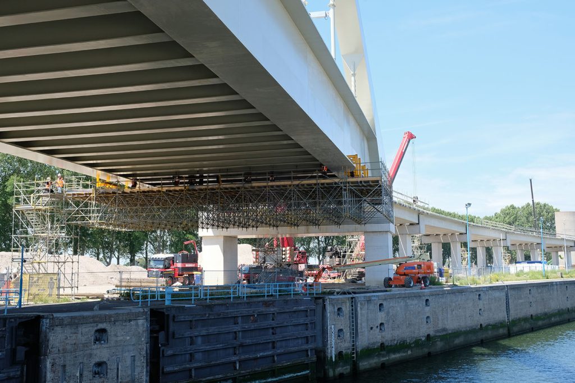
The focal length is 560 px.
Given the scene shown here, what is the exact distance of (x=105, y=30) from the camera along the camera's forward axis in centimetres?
1789

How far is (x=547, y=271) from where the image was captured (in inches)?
2832

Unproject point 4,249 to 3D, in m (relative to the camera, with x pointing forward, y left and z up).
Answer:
(77.56, 39.28, -7.98)

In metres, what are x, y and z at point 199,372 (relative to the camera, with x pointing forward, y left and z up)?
(21.47, 3.37, -6.93)

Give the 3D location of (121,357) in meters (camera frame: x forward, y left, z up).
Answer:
(18.45, 5.49, -5.47)

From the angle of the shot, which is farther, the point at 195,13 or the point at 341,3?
the point at 341,3

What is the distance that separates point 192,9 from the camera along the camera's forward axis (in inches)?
595

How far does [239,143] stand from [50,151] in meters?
12.2

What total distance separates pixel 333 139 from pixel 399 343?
12362 millimetres

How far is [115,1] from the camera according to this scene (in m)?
16.1

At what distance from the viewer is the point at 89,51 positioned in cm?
1984

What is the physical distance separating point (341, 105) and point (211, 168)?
473 inches

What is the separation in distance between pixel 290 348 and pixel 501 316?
988 inches

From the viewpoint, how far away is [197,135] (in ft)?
99.6

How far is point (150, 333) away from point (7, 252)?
4336 centimetres

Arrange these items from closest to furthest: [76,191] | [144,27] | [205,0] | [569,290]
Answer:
[205,0] → [144,27] → [76,191] → [569,290]

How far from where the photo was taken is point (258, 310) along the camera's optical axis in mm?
24547

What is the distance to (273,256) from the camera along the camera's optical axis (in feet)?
223

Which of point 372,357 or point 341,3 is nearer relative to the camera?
point 372,357

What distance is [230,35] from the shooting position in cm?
1680

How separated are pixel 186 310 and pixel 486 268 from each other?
169 ft

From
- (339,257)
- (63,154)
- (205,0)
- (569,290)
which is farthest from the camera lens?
(339,257)

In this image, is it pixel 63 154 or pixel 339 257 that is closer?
pixel 63 154
